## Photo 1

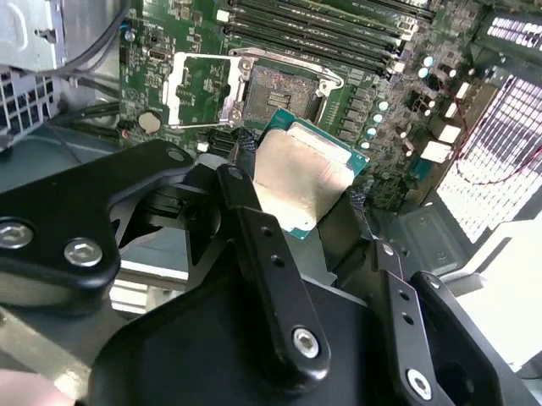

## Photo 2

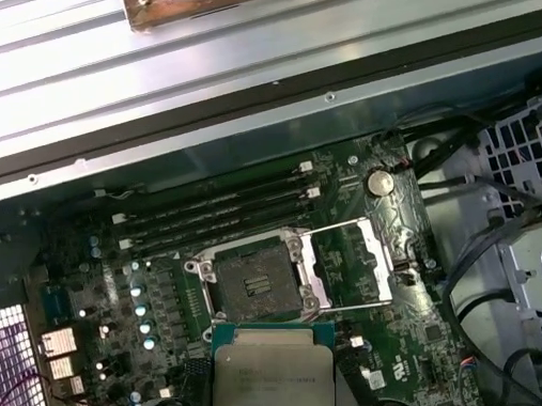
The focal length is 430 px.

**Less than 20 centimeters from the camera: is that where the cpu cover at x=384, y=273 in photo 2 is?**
nope

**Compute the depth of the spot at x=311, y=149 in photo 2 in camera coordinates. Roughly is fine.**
around 34 centimeters

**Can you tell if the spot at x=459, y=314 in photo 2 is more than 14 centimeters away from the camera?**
yep

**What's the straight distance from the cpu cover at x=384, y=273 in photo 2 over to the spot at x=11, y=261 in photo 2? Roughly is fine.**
around 26 centimeters

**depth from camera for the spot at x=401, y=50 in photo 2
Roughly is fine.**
around 19 centimeters

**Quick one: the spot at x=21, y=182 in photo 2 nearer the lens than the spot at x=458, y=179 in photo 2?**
yep

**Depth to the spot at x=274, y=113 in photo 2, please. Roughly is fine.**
around 19 centimeters

